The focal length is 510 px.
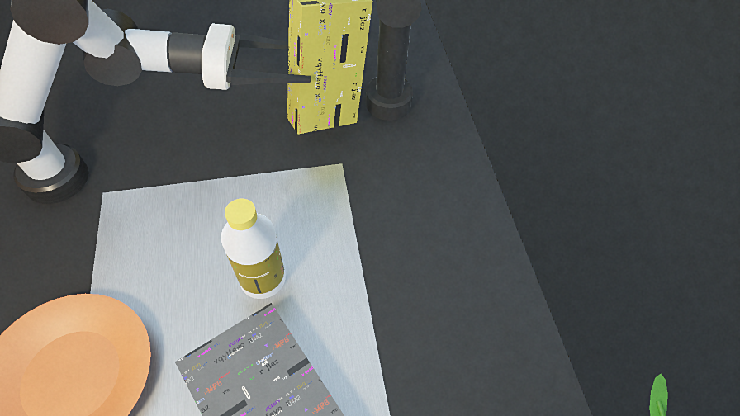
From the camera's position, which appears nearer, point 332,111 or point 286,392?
point 286,392

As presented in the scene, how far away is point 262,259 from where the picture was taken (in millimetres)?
542

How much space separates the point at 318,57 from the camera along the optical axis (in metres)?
0.634

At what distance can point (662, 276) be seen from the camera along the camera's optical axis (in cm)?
140.8

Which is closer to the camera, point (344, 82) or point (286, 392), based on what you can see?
point (286, 392)

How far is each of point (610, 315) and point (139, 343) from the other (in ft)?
3.903

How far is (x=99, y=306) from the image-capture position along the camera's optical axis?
589 millimetres

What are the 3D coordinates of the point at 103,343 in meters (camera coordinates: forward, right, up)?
(0.578, -0.304, -0.155)

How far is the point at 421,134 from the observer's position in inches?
30.43

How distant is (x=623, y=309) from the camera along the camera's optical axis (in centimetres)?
135.2

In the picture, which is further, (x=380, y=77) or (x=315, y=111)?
(x=380, y=77)

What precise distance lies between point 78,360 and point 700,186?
67.46 inches

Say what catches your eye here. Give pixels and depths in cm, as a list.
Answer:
- box (327, 60): 64.4 cm
- bottle (253, 250): 52.6 cm

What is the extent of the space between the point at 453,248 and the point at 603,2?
1.883 m

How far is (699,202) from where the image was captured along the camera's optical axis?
1551mm

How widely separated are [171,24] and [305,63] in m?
0.403

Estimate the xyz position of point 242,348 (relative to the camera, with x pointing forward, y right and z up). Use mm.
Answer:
(549, -138, -152)

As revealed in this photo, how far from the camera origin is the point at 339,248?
0.660 meters
